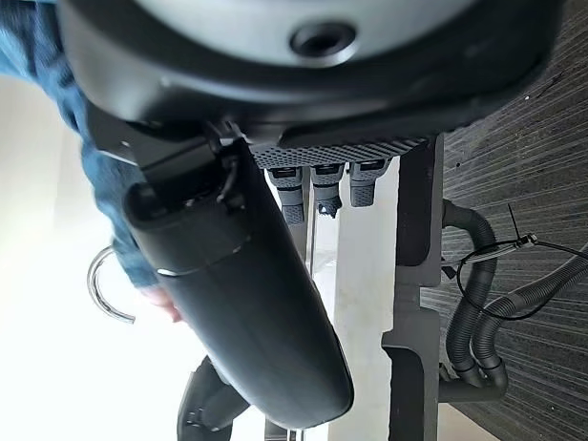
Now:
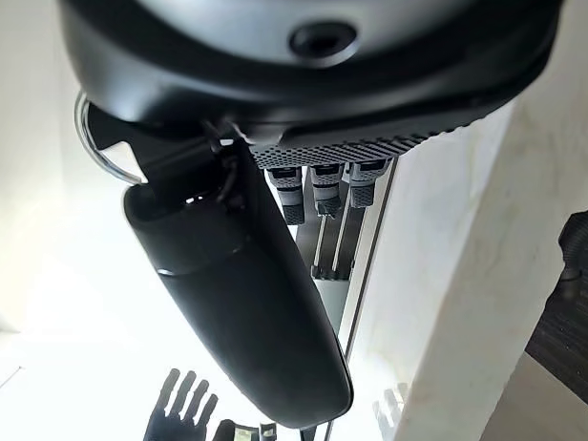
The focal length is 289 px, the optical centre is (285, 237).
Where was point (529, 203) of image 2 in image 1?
[365, 324]
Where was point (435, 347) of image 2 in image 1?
[337, 425]
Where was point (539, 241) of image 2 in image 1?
[378, 345]
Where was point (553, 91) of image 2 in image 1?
[359, 268]
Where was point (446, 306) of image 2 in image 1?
hidden
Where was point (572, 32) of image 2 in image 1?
[360, 242]
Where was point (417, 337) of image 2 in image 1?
hidden
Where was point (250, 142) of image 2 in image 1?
on the gripper
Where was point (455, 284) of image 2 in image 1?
hidden
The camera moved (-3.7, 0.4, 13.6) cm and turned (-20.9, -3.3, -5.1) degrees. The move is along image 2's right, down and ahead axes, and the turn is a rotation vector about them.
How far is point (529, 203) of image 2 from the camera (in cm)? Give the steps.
Match in image 1: (365, 324)
Lens distortion: small
With the camera's turn undone = (365, 324) rotated by (20.9, 3.3, 5.1) degrees = (376, 224)
Parallax in x = 376 - 529 = -153 px
Pixels from centre = 376 - 285 = 91 px
Depth = (focal length · move right - pixels from centre · move ahead) / parallax = (289 · (-3.7) - 91 · 13.6) / (-153) = (-1069.3 - 1237.6) / (-153) = -2306.9 / (-153) = 15.1 cm
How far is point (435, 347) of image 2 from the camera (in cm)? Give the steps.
Match in image 1: (337, 425)
Lens distortion: small
With the camera's turn undone = (337, 425) rotated by (20.9, 3.3, 5.1) degrees = (335, 304)
Parallax in x = 335 - 435 = -100 px
Pixels from centre = 335 - 285 = 50 px
Depth = (focal length · move right - pixels from centre · move ahead) / parallax = (289 · (-3.7) - 50 · 13.6) / (-100) = (-1069.3 - 680) / (-100) = -1749.3 / (-100) = 17.5 cm
